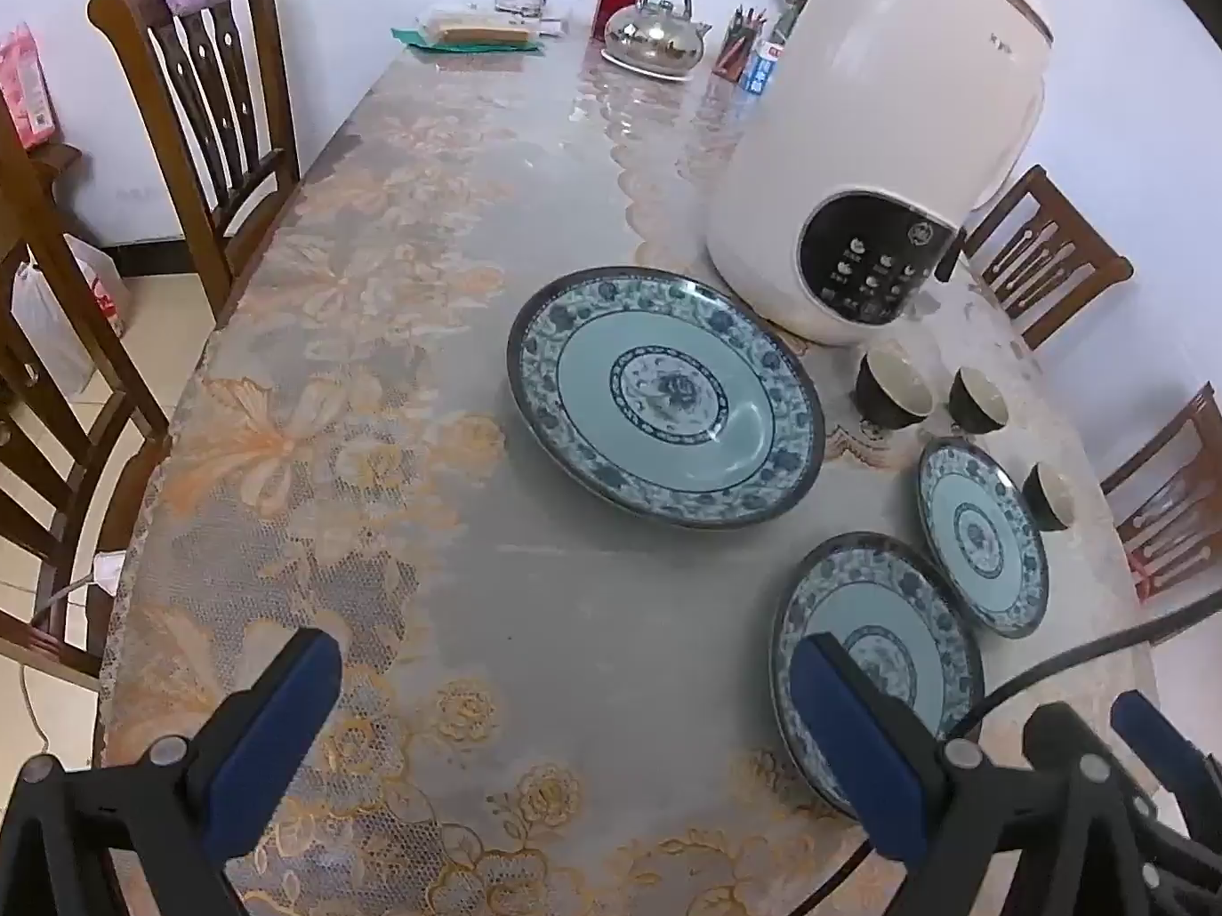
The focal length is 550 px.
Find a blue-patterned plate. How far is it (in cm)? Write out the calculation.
Position in the image: (666, 398)
Edge pixels: (517, 317), (816, 478)
Apparent span = √((816 - 517)² + (478 - 317)²) = 340 px
True span ≈ 17.5 cm
Distance = focal length × true span / apparent span = 550 × 17.5 / 340 = 28.3 cm
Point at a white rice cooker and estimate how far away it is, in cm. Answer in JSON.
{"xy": [898, 109], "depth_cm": 19.7}
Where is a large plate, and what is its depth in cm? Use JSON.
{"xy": [869, 591], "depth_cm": 24.5}
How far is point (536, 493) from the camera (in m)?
0.24
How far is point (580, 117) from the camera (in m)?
0.49
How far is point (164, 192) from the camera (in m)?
1.01
